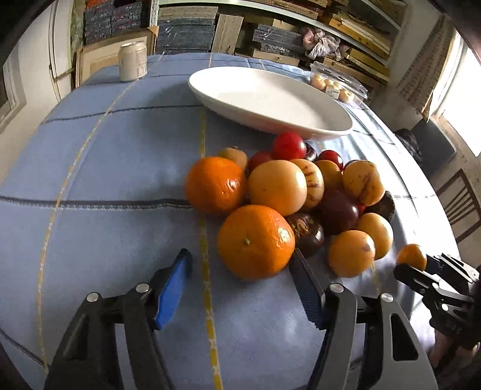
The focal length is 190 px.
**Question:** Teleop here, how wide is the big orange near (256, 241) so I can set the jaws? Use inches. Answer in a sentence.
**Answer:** The big orange near (256, 241) measures 1.7 inches across.

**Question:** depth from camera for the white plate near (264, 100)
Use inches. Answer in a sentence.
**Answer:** The white plate near (264, 100) sits 10.6 inches from the camera.

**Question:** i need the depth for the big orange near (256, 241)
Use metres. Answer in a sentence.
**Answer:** The depth of the big orange near (256, 241) is 0.097 metres.

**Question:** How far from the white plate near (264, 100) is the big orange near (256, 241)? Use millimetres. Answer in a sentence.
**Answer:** The big orange near (256, 241) and the white plate near (264, 100) are 260 millimetres apart.

